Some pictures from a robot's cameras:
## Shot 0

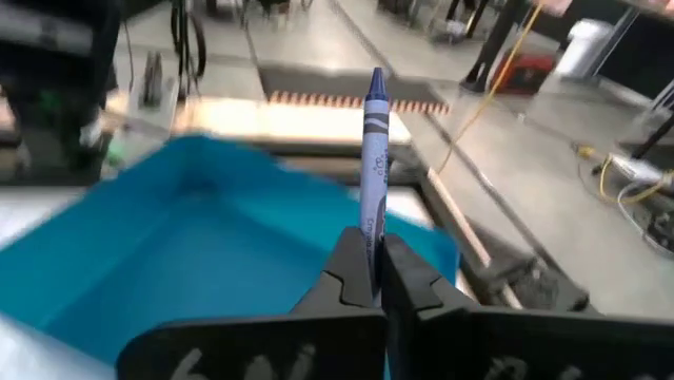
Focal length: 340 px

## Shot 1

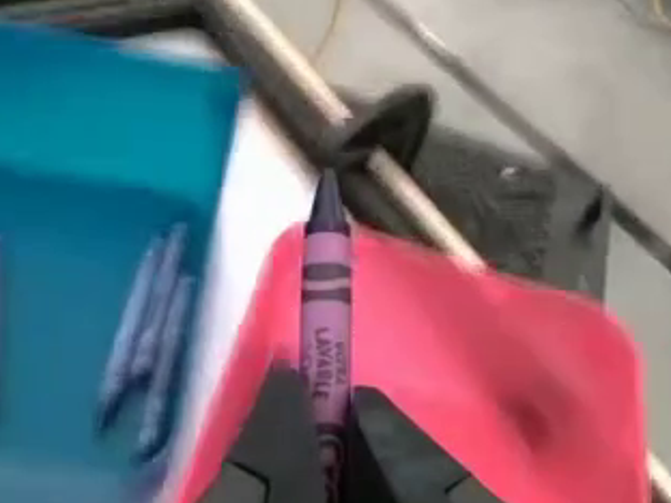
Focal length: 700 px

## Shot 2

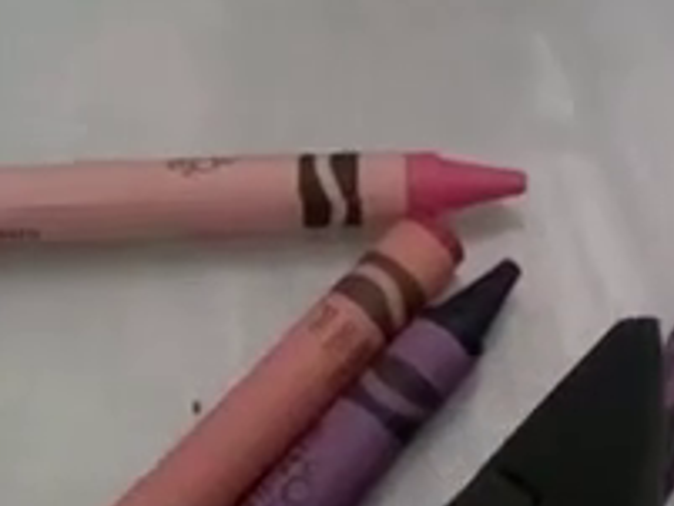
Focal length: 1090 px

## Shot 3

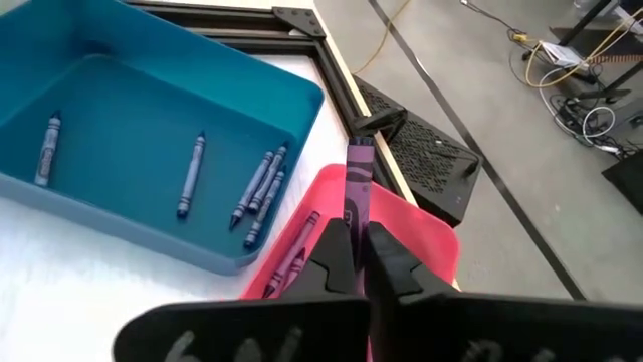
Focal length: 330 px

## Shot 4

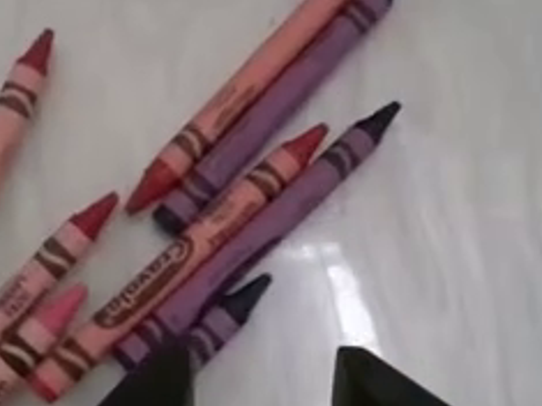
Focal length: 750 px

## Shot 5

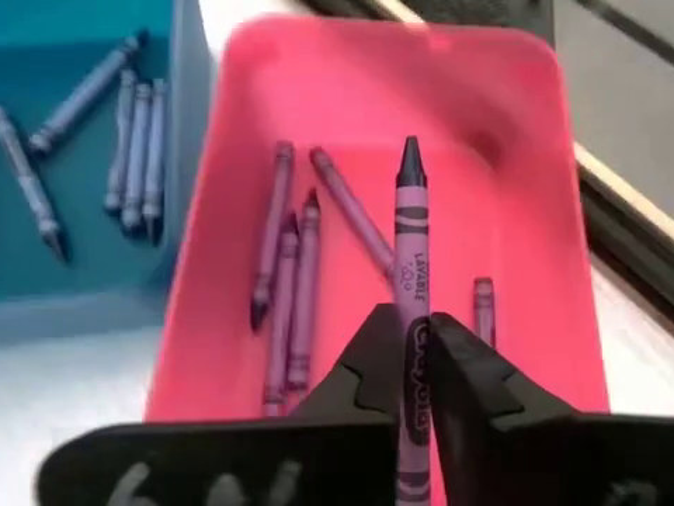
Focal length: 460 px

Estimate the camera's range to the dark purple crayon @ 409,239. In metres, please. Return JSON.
{"estimate_m": 0.096}
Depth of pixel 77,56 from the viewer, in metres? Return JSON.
{"estimate_m": 0.271}
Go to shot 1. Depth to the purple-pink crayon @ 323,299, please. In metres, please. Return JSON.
{"estimate_m": 0.106}
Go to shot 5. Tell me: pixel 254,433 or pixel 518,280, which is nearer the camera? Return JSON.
{"estimate": "pixel 254,433"}
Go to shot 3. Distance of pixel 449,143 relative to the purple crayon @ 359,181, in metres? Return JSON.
{"estimate_m": 0.785}
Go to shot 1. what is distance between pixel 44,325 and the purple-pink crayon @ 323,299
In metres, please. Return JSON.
{"estimate_m": 0.200}
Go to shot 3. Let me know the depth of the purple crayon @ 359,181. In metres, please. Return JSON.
{"estimate_m": 0.100}
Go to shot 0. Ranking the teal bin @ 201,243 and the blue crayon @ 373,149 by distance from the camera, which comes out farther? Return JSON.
{"estimate": "teal bin"}
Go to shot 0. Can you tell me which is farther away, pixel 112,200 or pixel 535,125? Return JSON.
{"estimate": "pixel 535,125"}
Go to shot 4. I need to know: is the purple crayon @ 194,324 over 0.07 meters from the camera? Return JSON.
{"estimate": true}
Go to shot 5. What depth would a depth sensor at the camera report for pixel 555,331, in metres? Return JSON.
{"estimate_m": 0.147}
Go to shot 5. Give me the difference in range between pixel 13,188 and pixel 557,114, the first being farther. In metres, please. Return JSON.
{"estimate_m": 0.069}
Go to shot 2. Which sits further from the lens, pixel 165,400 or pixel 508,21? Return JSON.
{"estimate": "pixel 508,21"}
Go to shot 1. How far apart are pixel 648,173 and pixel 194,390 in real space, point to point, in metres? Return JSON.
{"estimate_m": 1.821}
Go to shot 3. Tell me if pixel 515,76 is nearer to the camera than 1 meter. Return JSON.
{"estimate": false}
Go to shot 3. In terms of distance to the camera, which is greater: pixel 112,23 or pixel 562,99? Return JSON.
{"estimate": "pixel 562,99"}
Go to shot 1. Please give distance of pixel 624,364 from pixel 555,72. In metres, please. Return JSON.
{"estimate_m": 2.030}
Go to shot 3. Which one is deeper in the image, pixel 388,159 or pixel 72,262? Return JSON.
{"estimate": "pixel 388,159"}
